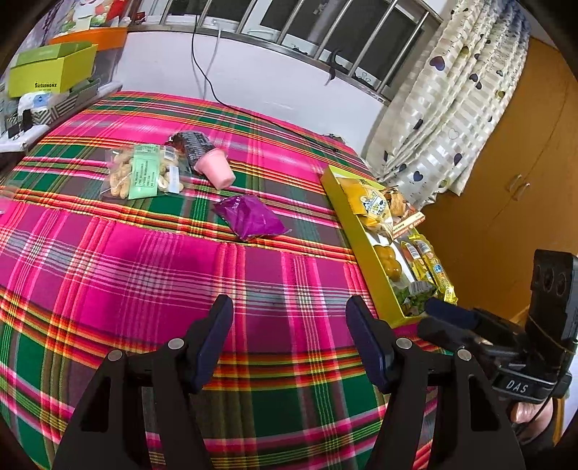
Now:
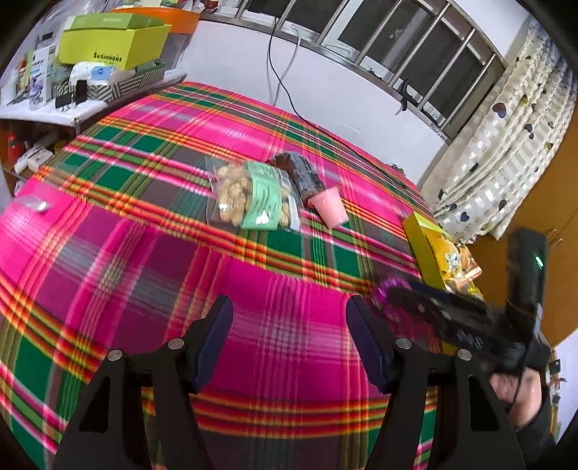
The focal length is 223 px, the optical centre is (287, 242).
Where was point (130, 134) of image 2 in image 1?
[60, 147]
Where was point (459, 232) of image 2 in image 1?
[415, 192]
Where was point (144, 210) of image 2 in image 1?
[61, 200]
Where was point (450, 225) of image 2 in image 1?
[404, 187]
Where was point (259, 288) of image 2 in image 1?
[133, 243]
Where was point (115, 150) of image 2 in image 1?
[48, 162]
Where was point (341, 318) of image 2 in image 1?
[214, 265]
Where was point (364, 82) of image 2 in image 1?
[288, 59]
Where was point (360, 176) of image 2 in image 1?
[275, 144]
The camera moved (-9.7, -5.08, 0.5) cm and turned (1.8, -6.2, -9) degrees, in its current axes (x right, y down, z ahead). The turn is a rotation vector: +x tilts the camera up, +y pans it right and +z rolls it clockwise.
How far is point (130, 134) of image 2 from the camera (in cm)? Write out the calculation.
Match in image 1: (60, 147)
Lens distortion: too large to triangulate
Depth by eye ≈ 21.8 cm
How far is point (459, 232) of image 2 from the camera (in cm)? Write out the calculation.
Match in image 1: (415, 192)
Lens distortion: too large to triangulate
Depth by eye ≈ 81.4 cm
